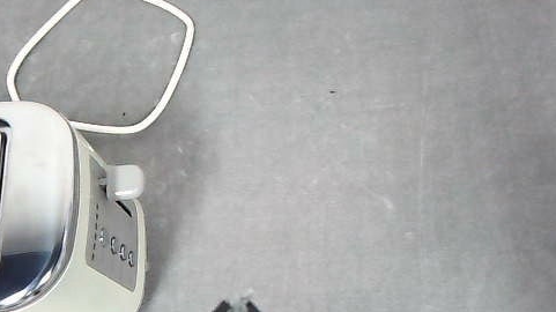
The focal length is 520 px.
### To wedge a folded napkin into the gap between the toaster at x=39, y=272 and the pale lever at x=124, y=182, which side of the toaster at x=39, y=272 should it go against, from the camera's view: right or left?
right

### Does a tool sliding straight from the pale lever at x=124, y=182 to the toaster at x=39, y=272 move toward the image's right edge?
no

